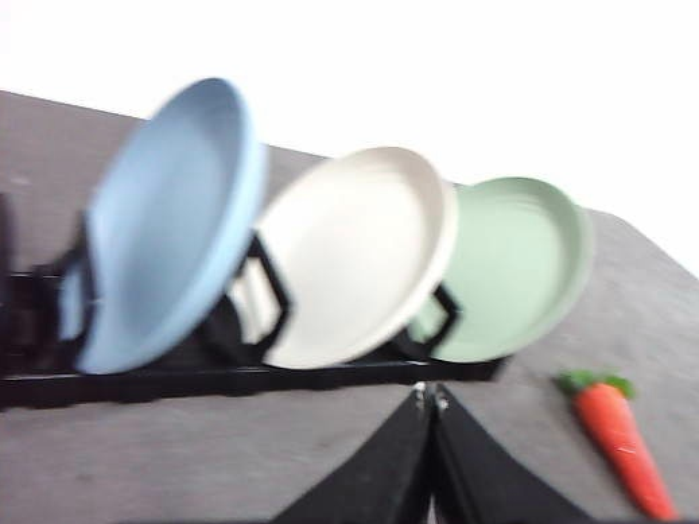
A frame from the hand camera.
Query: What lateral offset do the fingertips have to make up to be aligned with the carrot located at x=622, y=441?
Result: 0.17 meters to the right.
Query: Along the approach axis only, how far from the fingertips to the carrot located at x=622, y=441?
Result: 0.33 meters.
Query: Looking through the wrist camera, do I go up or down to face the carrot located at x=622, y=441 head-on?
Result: Down.
